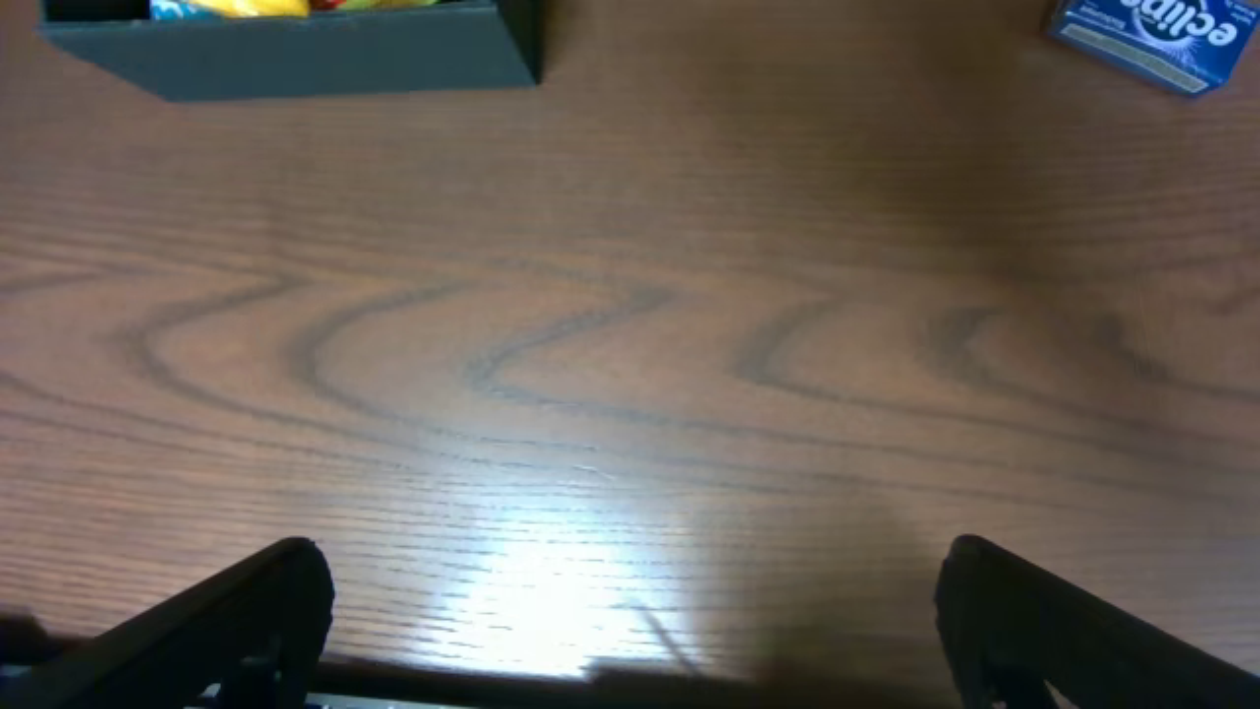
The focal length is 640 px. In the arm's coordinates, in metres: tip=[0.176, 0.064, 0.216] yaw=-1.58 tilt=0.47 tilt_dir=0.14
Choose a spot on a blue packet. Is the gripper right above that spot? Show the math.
Blue packet: pixel (1174, 40)
Going straight down, the gripper lands at: (660, 438)
Gap right in the image ≈ 0.228 m
Gap up in the image ≈ 0.183 m
Image right, in the arm's axes = (cos(yaw), sin(yaw)) = (cos(-1.58), sin(-1.58)) = (-0.009, -1.000)
Image up, in the arm's axes = (-sin(yaw), cos(yaw)) = (1.000, -0.009)
Move = gap right * image right + gap up * image up = 0.228 * (-0.009, -1.000) + 0.183 * (1.000, -0.009) = (0.181, -0.230) m
Goal = tip + move = (0.176, 0.064) + (0.181, -0.230) = (0.357, -0.166) m
Distance to move = sqrt(0.181^2 + (-0.230)^2) = 0.293 m
Lined up (within 0.02 m)? 0.293 >= 0.02, so no
